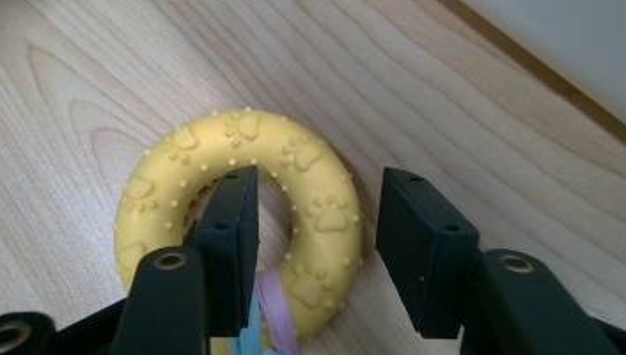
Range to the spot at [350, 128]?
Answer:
12.6 cm.
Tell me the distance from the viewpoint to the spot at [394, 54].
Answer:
13.2 cm.
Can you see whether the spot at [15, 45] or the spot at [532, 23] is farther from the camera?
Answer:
The spot at [15, 45].
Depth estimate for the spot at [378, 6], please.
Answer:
13.7 cm.
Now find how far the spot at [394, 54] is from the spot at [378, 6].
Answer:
2.0 cm.
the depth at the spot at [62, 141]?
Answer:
12.7 cm.
